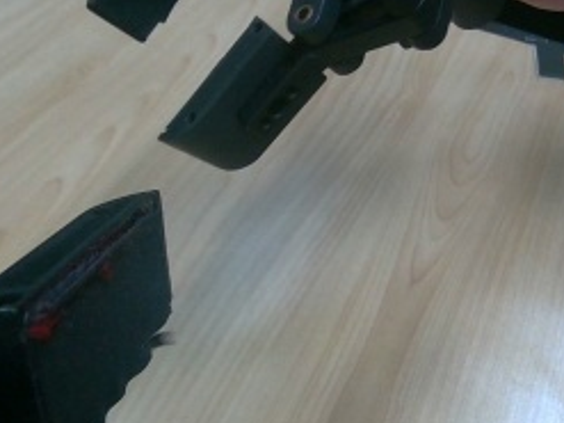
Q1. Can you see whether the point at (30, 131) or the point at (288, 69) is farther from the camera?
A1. the point at (30, 131)

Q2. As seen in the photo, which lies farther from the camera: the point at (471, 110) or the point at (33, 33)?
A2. the point at (33, 33)

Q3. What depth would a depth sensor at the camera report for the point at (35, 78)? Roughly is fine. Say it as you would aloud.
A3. thirty-nine centimetres

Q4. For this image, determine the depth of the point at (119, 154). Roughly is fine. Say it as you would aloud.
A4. thirty-four centimetres

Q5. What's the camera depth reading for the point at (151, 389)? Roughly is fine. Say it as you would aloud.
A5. twenty-four centimetres

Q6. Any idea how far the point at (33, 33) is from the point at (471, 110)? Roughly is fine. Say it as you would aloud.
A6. thirty-five centimetres

